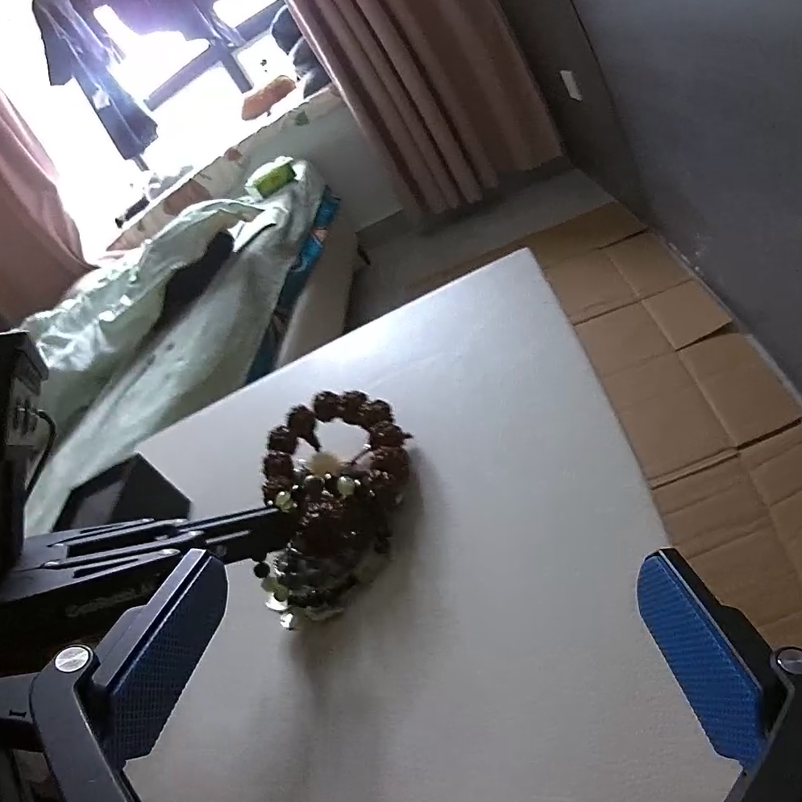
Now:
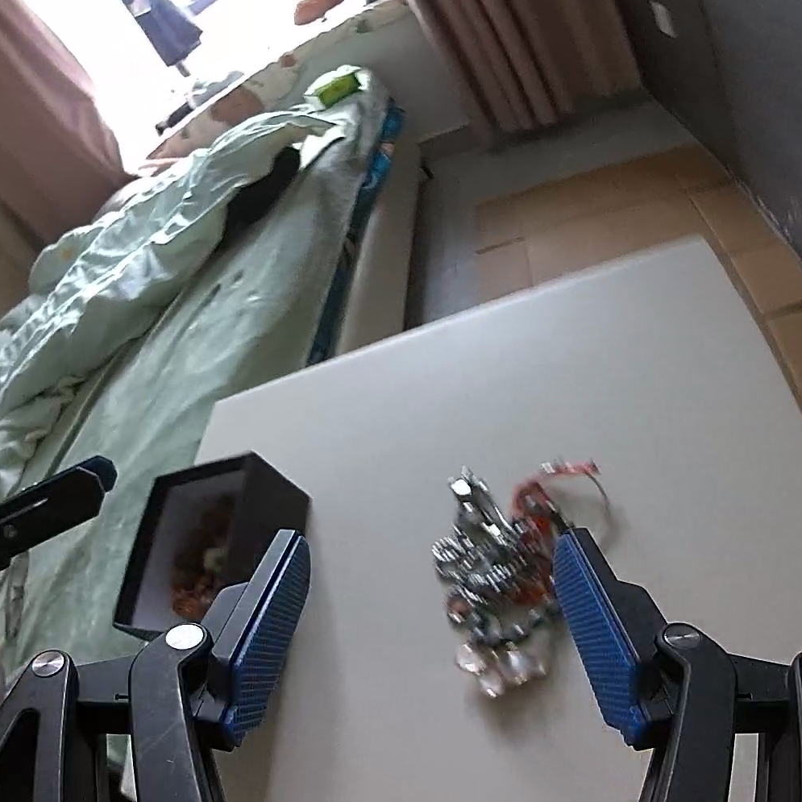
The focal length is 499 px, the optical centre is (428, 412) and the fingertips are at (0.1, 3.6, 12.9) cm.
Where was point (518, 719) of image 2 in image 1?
[320, 659]
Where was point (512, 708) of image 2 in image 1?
[315, 650]
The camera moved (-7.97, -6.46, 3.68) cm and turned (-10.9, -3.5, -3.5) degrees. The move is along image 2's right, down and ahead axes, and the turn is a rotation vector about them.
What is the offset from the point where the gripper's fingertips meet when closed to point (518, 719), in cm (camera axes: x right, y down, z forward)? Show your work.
Match in image 1: (320, 659)
Lens distortion: too large to triangulate
Estimated depth ≈ 18.1 cm
Right of the camera ≈ 3.8 cm
Down from the camera ≈ 13.1 cm
Offset = (right, down, depth) - fingertips = (3.8, 13.1, 18.1) - (0.1, 3.6, 12.9) = (3.7, 9.5, 5.2) cm
Between the fingers? no
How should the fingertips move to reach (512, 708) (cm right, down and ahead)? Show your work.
Match in image 1: (315, 650)
Lens distortion: too large to triangulate
Estimated depth ≈ 18.5 cm
Right of the camera ≈ 3.6 cm
Down from the camera ≈ 12.7 cm
Offset = (right, down, depth) - fingertips = (3.6, 12.7, 18.5) - (0.1, 3.6, 12.9) = (3.5, 9.1, 5.6) cm
Between the fingers? no
